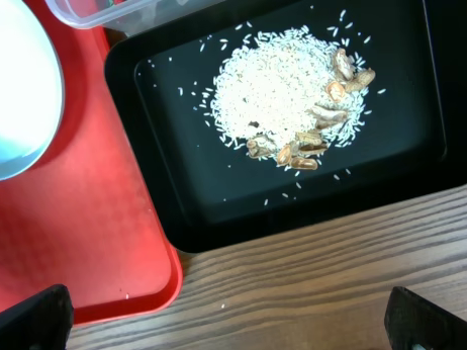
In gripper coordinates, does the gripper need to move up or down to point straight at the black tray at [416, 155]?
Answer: Down.
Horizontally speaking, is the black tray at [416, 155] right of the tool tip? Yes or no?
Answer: yes
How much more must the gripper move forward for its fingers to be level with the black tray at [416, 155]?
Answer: Approximately 20.2 centimeters.
